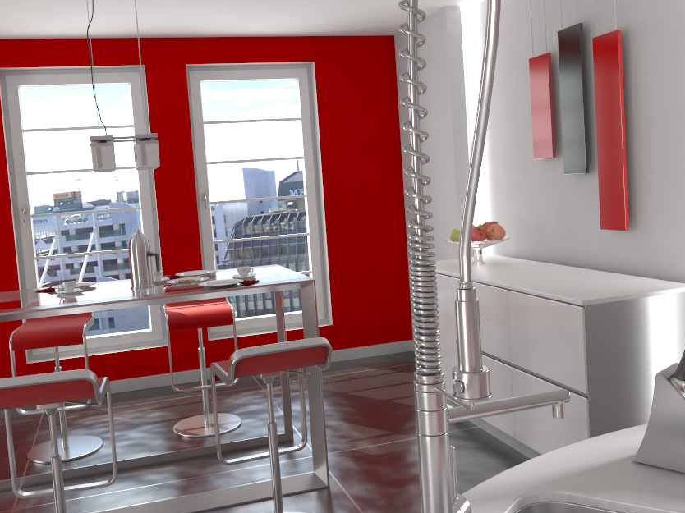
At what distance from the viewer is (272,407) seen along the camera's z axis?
2977 mm

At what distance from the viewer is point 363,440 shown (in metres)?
4.10

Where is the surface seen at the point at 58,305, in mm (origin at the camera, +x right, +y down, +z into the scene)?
(-1213, 211, 3098)

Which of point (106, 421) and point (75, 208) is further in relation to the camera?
point (75, 208)

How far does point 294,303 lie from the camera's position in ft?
19.4

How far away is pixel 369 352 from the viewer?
19.7ft

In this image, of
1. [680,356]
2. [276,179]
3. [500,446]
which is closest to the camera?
[680,356]

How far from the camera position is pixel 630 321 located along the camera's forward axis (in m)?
3.16

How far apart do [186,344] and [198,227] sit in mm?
893

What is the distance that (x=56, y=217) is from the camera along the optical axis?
209 inches

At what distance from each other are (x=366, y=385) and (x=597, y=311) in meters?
2.37

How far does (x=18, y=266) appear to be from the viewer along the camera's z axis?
521 cm

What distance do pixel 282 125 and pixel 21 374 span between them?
2.69 m

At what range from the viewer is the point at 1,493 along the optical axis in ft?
12.0

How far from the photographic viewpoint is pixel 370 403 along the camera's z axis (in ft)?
15.6

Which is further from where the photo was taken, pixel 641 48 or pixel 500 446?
pixel 500 446

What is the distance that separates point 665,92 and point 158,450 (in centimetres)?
325

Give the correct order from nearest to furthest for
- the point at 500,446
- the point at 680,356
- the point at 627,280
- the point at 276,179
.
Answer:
1. the point at 680,356
2. the point at 627,280
3. the point at 500,446
4. the point at 276,179

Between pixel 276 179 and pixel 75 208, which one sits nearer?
pixel 75 208

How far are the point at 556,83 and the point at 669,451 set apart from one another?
3245 millimetres

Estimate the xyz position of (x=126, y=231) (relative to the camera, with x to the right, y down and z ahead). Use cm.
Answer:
(-163, -19, 547)

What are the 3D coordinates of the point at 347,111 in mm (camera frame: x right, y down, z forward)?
(36, -1164, 5798)

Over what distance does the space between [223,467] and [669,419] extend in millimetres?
2893
